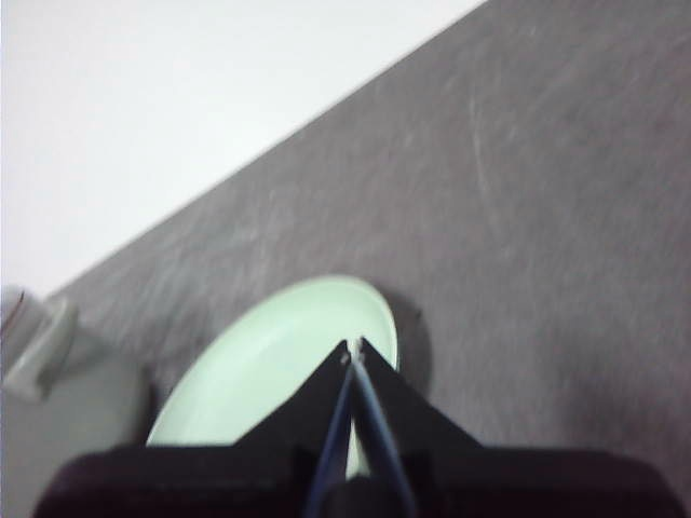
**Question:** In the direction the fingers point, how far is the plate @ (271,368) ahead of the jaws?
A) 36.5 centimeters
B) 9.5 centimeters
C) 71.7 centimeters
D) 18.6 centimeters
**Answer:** D

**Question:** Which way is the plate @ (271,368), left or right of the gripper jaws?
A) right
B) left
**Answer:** B

